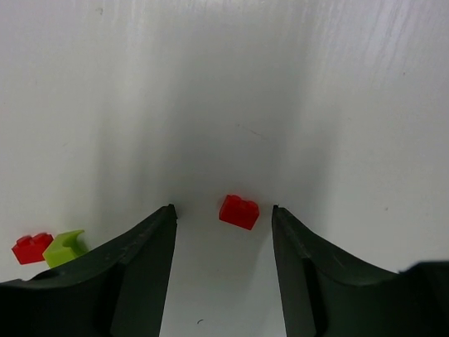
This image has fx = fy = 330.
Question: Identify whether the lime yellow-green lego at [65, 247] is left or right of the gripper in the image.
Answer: Left.

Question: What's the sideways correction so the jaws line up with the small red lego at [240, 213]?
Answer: 0.8 centimetres right.

